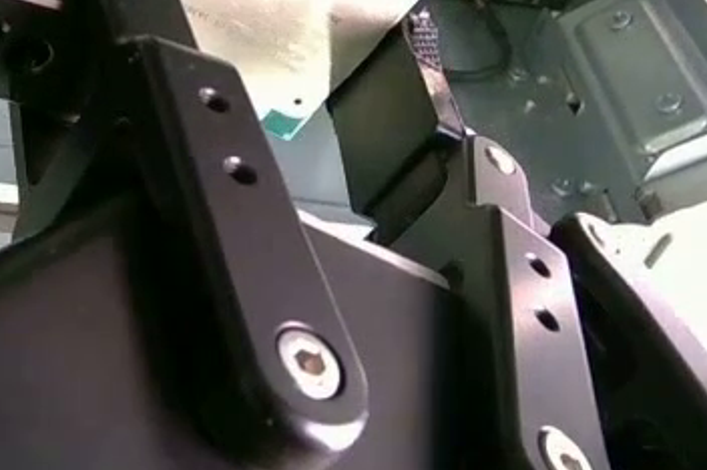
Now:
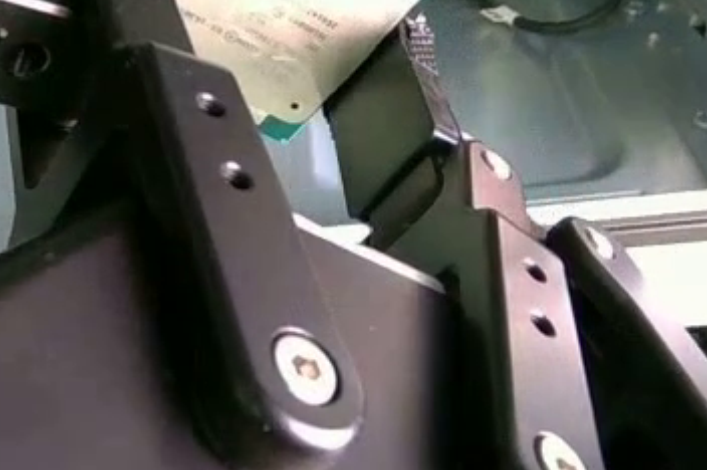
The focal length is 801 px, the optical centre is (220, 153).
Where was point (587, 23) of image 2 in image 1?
[476, 77]
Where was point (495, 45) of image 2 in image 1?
hidden
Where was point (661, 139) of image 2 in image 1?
hidden
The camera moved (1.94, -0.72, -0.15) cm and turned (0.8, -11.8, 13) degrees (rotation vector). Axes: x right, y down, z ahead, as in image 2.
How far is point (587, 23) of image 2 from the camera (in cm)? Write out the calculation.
Match in image 1: (476, 77)
Lens distortion: small
Corrected for the turn = (476, 77) rotated by (-0.8, 11.8, -13) degrees = (646, 1)
Shift in x = 646 - 587 = 59 px
Pixels from centre = 646 - 220 = 426 px
Depth = (focal length * move right - pixels from centre * move ahead) / shift = (801 * 1.94 - 426 * (-0.15)) / 59 = (1553.94 - (-63.9)) / 59 = 1617.84 / 59 = 27.4 cm
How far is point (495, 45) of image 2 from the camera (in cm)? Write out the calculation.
Match in image 1: hidden, so can't triangulate
Estimated depth: about 28.7 cm
